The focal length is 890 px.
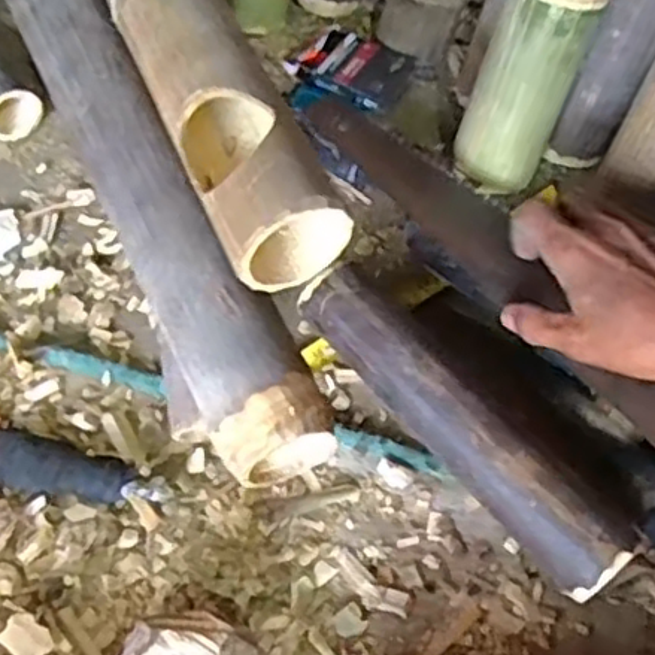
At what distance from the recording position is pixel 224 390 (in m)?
0.424

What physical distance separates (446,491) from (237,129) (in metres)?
0.276

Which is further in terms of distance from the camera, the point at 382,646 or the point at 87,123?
the point at 382,646

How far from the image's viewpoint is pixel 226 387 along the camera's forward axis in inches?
16.72

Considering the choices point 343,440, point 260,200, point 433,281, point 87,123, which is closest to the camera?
point 260,200

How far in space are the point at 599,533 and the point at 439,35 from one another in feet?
1.431

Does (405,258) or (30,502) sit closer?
(30,502)

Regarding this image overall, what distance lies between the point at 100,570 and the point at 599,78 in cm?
49.3

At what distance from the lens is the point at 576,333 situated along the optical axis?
1.784 feet

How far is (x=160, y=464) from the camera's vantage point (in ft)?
1.992

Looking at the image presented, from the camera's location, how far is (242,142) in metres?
0.491

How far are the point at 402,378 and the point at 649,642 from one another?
214 mm

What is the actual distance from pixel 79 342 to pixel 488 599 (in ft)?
1.113

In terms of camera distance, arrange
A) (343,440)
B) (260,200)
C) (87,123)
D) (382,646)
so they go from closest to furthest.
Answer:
(260,200), (87,123), (382,646), (343,440)

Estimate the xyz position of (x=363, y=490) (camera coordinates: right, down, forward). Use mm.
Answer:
(23, 108, 604)

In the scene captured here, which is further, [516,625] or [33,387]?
[33,387]

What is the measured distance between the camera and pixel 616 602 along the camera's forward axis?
57.2 centimetres

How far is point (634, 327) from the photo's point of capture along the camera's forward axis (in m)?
0.517

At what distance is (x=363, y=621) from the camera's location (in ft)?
1.845

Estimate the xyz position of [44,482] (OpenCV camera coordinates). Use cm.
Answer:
(-18.6, 10.2, 58.3)

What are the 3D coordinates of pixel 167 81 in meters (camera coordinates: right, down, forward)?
(-0.084, -0.130, 0.461)

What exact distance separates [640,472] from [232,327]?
306 mm

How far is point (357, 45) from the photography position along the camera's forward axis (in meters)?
0.779
